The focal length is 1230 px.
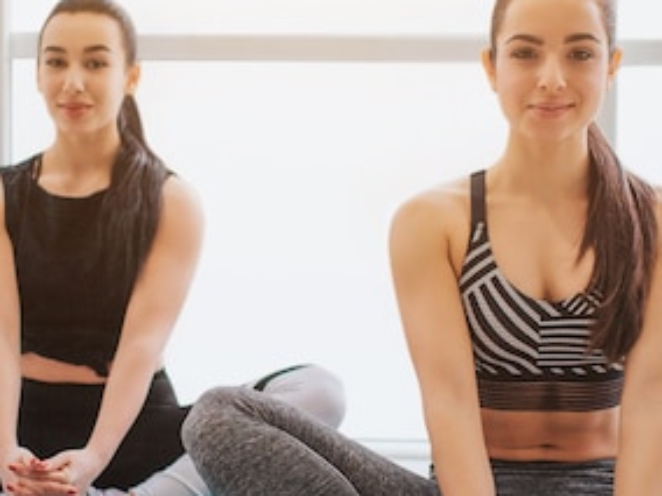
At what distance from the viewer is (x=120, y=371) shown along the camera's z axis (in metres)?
2.08

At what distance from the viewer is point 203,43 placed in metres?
2.84

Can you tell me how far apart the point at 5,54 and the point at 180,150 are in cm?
51

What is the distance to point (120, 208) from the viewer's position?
2.21 metres

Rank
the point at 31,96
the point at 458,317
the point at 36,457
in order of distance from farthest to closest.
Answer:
the point at 31,96
the point at 36,457
the point at 458,317

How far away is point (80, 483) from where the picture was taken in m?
1.92

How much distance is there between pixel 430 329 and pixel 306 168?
1.64 metres

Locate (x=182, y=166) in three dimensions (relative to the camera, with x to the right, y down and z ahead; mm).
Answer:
(-384, -211, 3178)

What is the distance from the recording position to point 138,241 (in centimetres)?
220

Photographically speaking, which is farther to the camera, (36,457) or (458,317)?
(36,457)

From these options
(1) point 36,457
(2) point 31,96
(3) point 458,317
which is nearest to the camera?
(3) point 458,317

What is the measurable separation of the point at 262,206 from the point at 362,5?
582 millimetres

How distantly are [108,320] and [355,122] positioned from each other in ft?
3.69

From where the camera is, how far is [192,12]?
2986 millimetres

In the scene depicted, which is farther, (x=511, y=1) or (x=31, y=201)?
(x=31, y=201)

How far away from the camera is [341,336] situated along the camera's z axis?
3330 millimetres

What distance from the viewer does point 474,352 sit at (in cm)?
169

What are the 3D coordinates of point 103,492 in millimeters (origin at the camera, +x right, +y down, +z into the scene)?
(-388, 417, 2076)

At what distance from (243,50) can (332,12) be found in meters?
0.29

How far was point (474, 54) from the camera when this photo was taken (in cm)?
283

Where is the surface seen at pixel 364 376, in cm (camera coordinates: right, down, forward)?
(9, 34, 329)

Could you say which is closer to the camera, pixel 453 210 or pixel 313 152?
pixel 453 210

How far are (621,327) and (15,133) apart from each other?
181cm
